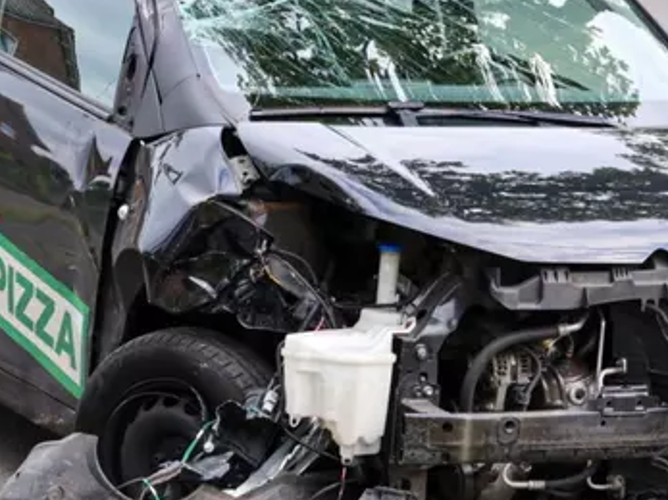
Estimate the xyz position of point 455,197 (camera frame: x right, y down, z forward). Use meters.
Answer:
(0.28, -0.12, 5.10)

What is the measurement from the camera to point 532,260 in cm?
487

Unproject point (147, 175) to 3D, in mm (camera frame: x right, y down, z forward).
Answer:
(-465, -185, 5470)

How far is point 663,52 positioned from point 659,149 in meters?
0.90

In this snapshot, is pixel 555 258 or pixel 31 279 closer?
pixel 555 258

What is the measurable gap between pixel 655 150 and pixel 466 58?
70 centimetres

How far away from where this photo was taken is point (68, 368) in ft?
19.0

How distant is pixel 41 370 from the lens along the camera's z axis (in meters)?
5.92

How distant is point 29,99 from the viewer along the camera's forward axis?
19.8 feet

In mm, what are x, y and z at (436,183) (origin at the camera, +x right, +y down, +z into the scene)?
(241, -157, 5172)

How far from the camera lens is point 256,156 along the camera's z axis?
5294 millimetres

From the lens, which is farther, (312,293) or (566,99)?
(566,99)

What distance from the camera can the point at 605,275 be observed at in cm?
498

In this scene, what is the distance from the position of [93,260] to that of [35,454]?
542 mm

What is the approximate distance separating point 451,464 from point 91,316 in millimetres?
1187

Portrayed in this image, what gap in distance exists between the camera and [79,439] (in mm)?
5376

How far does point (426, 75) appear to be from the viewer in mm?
6021

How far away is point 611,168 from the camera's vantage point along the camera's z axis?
5493 millimetres

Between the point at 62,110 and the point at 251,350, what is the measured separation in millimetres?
1022

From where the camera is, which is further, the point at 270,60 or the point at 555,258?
the point at 270,60

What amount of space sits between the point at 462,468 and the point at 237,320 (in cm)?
68
